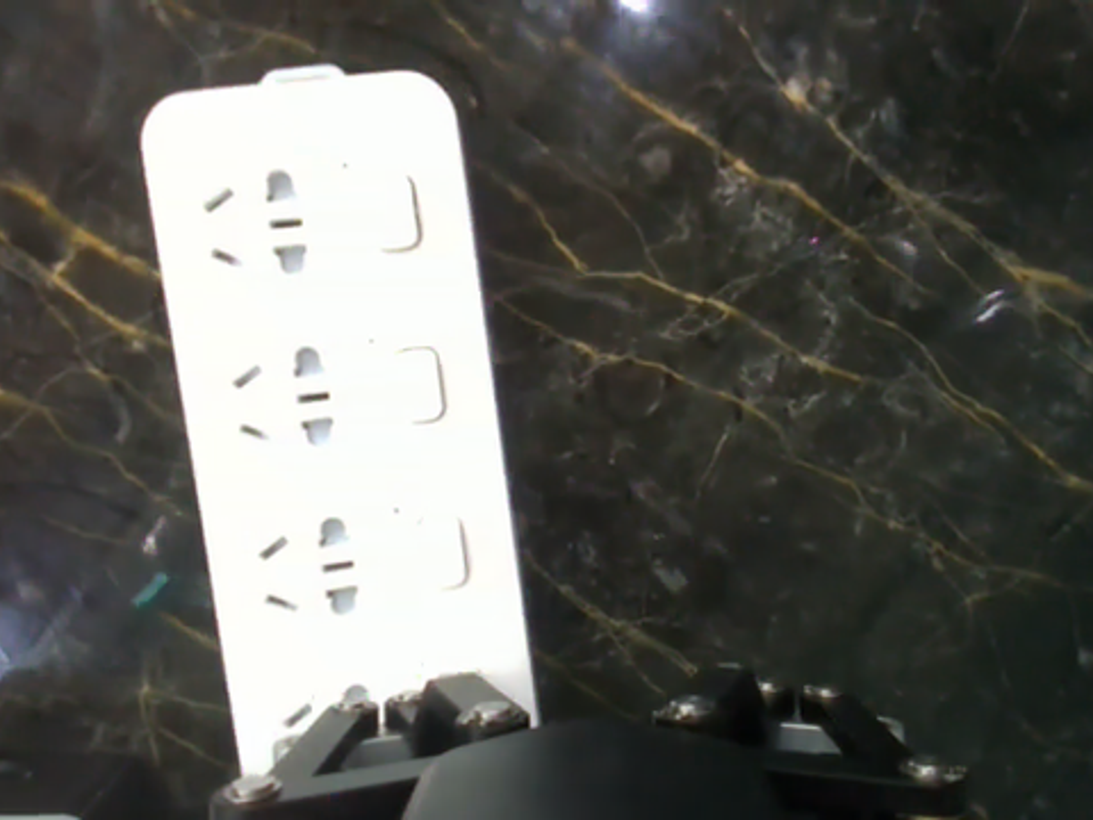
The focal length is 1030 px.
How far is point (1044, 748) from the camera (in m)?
0.306
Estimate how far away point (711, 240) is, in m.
0.286
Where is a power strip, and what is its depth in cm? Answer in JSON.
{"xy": [308, 174], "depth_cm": 24.5}
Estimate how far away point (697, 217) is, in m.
0.285
